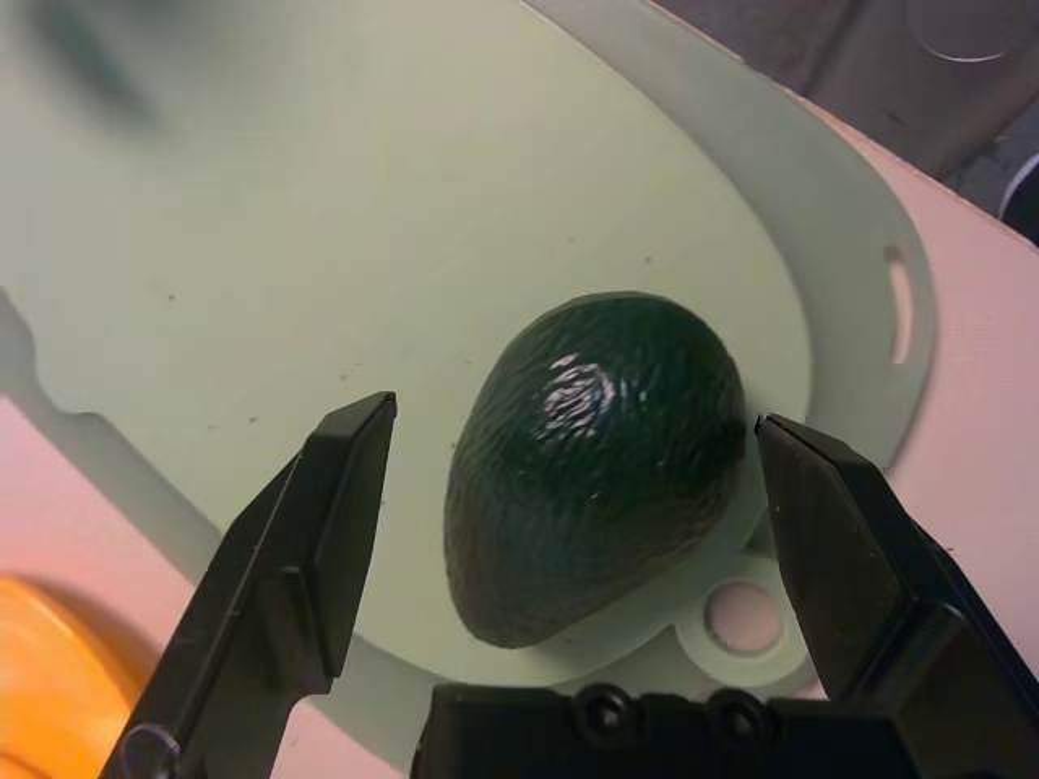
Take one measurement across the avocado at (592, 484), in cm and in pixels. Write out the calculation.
Physical span ~ 5.7 cm
Edge pixels: (509, 344), (649, 578)
Span in pixels = sqrt((649 - 509)**2 + (578 - 344)**2) = 273 px
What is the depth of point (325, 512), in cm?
8.7
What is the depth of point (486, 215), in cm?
18.6
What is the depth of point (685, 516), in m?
0.123
